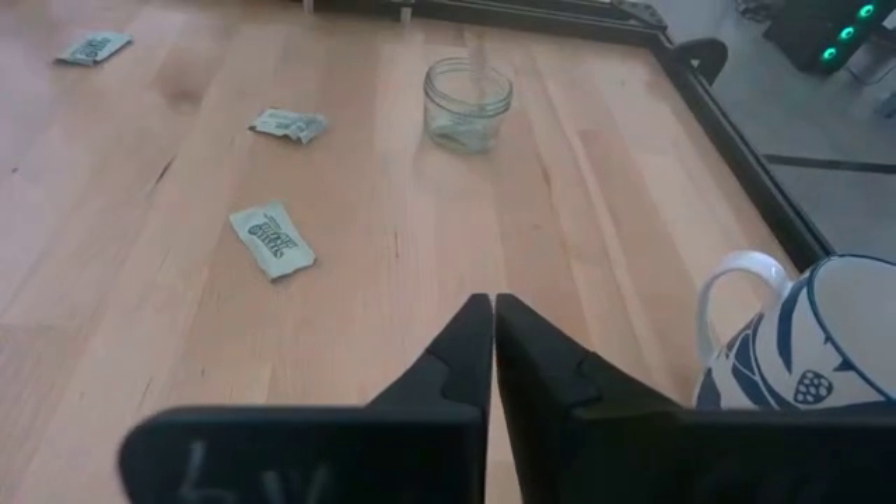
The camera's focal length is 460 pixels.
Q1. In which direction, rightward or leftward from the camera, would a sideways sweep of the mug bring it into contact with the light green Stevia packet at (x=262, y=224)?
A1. Leftward

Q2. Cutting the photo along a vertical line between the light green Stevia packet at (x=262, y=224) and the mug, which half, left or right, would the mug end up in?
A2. Right

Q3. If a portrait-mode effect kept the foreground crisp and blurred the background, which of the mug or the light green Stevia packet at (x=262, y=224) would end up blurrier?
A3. The light green Stevia packet

